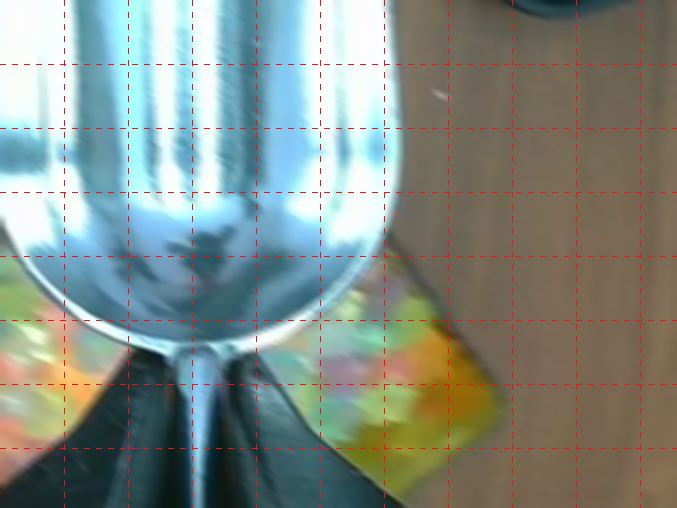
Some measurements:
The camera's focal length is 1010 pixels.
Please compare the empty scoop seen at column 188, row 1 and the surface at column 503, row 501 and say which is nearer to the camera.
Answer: Looks like the empty scoop seen at column 188, row 1.
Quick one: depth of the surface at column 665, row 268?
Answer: Its depth is about 44.1 cm.
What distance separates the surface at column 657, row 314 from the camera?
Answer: 44.7 cm.
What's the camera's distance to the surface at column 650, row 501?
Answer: About 48.0 cm from the camera.
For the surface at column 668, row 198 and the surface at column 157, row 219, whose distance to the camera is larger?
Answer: It's the surface at column 668, row 198.
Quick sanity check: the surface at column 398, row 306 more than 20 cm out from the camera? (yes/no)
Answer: Yes.
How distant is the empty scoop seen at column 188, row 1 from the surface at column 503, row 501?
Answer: Around 37.4 cm.
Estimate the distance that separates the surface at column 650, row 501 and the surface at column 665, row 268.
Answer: 11.4 cm or so.
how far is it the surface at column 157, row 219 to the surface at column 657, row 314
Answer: I get 36.5 cm.
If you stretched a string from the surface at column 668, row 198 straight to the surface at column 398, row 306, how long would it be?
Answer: Roughly 12.6 cm.
